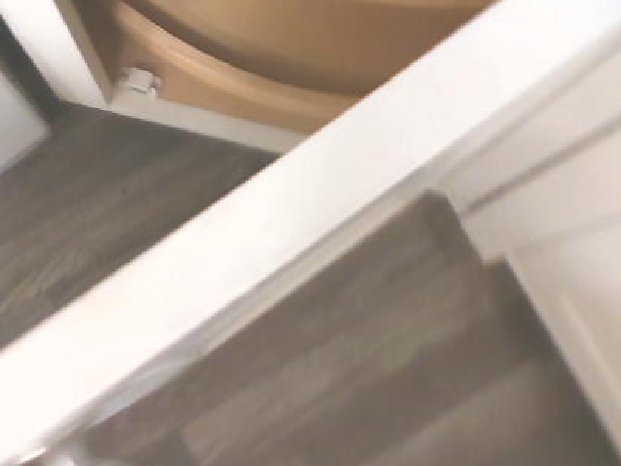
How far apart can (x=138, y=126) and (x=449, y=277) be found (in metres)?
0.374

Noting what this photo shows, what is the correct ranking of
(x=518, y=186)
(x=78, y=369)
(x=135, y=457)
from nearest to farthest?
(x=78, y=369), (x=518, y=186), (x=135, y=457)

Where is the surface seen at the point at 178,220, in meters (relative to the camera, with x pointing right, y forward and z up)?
(-0.141, 1.001, 0.013)

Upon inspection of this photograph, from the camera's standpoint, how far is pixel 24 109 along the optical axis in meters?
0.815

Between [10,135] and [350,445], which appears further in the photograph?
[350,445]

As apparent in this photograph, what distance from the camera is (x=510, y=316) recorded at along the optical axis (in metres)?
1.020

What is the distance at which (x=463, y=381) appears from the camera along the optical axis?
101.0 centimetres

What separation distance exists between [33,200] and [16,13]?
1.159 ft

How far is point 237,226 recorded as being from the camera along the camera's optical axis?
0.204 meters

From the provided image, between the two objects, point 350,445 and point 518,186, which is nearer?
point 518,186

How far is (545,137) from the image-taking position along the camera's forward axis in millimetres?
729

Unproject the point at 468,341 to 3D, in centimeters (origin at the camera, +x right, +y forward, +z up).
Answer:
(16.9, 101.4, -11.7)

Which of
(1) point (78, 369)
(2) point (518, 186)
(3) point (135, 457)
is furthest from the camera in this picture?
(3) point (135, 457)

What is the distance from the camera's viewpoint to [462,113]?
211mm

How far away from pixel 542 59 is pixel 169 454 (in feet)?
2.732

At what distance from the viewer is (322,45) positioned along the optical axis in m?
0.867

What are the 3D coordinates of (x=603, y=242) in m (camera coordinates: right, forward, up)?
(0.228, 0.745, -0.007)

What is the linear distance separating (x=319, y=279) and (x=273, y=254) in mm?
805

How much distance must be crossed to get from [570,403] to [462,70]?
2.849 ft

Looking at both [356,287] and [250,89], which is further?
[356,287]

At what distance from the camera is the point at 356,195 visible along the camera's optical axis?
0.679ft

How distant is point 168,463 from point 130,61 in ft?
1.359

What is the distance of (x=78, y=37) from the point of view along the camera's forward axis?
724mm
